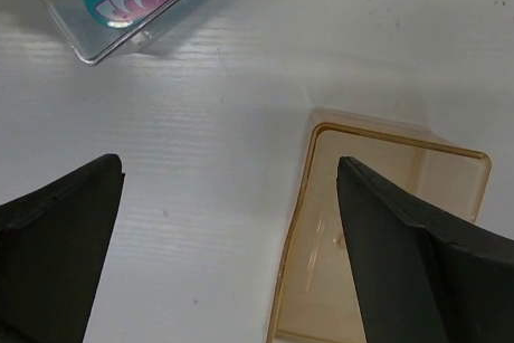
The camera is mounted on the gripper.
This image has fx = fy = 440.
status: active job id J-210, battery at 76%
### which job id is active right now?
the active job id is J-210.

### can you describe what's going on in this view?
two dark gripper fingers are spread apart over a pale, smooth surface. a see-through amber bin sits on the right, partly behind one finger, and a clear container with something teal and pink in it is cut off at the top left.

### hmm, the tan-orange bin @ (320, 280)... left of my hand or right?
right

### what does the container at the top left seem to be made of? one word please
plastic

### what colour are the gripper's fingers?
they're a dark grey, close to black.

